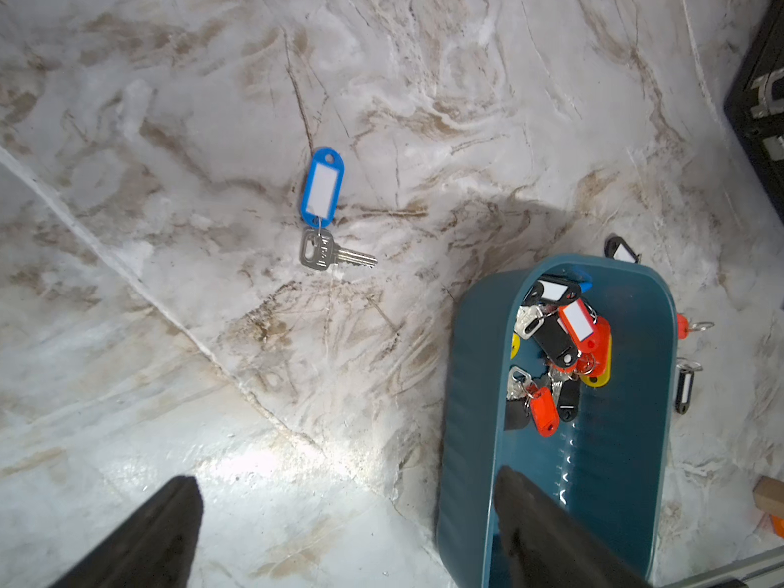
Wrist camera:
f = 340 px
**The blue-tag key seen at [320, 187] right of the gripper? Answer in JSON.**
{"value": false}

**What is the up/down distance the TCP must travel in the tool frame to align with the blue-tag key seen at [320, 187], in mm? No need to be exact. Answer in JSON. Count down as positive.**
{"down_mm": -52}

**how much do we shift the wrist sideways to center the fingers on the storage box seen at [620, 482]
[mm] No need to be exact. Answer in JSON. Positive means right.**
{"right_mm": 219}

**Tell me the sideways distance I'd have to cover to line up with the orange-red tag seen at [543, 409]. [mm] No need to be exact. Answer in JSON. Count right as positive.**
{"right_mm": 162}

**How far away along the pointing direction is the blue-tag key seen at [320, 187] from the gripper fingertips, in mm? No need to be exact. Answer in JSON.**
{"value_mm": 153}

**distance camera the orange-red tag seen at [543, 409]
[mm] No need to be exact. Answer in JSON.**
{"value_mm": 280}

